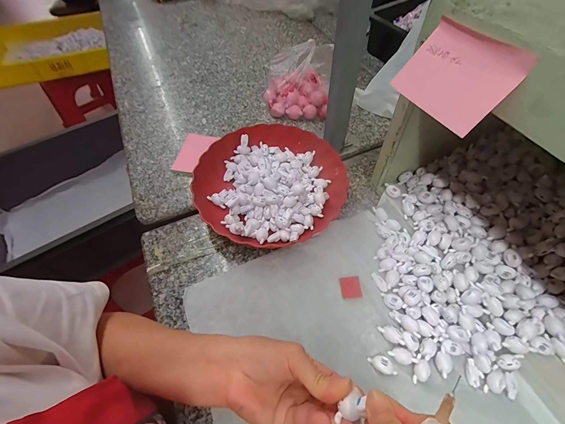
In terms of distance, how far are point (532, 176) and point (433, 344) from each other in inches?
12.27

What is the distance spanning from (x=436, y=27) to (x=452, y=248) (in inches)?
11.05

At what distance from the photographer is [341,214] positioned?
0.482 metres

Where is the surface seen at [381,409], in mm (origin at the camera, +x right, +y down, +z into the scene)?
(65, 130, 188)

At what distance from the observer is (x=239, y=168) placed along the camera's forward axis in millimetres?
491

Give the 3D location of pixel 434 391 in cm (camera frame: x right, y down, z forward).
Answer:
(17.7, 20.9, 33.0)

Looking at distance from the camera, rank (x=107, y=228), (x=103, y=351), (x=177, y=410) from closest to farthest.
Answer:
(x=103, y=351) < (x=177, y=410) < (x=107, y=228)

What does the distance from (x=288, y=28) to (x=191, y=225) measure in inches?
28.43

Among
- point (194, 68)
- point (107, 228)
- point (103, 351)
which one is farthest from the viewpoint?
point (194, 68)

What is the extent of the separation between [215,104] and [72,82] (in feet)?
4.529

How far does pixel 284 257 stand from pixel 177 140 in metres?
0.346

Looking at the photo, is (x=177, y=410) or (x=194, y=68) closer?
(x=177, y=410)

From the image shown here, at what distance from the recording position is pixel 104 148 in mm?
834

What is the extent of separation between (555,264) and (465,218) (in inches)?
4.64

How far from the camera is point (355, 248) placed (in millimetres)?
432

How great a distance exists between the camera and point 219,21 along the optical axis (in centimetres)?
90.8

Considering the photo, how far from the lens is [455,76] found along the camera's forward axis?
0.875ft

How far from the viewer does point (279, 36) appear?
81.9cm

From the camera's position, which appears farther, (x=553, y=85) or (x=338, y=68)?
(x=338, y=68)

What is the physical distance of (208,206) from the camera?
17.94 inches

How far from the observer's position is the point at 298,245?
1.444ft

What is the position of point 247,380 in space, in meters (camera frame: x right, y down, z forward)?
(-0.028, 0.135, 0.227)

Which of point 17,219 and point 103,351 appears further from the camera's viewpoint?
point 17,219
